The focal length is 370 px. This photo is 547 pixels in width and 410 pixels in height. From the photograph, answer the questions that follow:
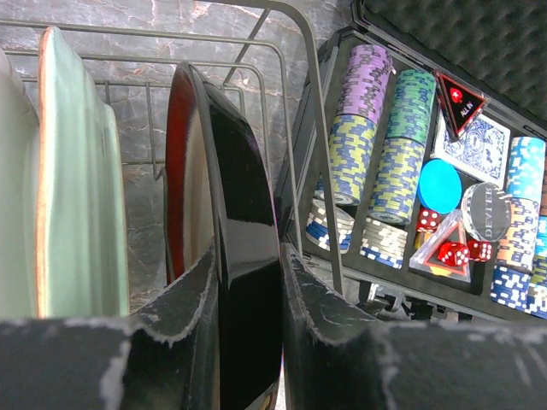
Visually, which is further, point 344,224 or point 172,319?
point 344,224

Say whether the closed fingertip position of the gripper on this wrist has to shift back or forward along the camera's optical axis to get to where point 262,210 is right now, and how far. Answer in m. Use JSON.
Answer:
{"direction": "back", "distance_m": 0.022}

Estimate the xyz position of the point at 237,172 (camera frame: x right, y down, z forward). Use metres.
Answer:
(-0.012, -0.011, 0.122)

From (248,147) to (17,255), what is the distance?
0.276 feet

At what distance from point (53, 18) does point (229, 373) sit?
0.31 metres

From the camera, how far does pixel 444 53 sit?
357mm

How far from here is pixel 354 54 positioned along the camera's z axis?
0.32m

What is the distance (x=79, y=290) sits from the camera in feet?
0.33

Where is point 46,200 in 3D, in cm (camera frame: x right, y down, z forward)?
(-6.2, -0.1, 9.8)

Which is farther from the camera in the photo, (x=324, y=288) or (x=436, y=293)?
(x=436, y=293)

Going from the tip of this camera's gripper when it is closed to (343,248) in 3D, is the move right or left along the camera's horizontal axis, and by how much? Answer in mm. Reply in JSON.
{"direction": "right", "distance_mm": 59}

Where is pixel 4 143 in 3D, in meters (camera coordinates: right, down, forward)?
(-0.091, -0.021, 0.122)

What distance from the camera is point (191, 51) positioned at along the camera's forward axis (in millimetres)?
322

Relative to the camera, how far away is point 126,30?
0.25 m

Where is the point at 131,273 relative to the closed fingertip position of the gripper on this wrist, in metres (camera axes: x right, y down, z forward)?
(-0.107, 0.036, 0.140)

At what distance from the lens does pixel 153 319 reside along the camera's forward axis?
0.247ft

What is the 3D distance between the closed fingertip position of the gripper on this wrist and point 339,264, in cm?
9.9

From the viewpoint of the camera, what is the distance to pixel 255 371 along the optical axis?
115 millimetres

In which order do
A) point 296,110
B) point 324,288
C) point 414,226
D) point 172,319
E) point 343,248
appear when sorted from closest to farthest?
point 172,319 < point 324,288 < point 343,248 < point 414,226 < point 296,110

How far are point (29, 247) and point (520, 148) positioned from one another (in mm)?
432

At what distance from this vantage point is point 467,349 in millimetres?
33

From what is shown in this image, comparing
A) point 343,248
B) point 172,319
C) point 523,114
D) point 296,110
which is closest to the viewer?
point 172,319

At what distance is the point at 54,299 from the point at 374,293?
0.26 m

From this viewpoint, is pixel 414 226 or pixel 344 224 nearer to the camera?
pixel 344 224

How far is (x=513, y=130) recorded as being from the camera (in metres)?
0.39

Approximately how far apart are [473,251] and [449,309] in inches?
2.43

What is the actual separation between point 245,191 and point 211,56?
0.810ft
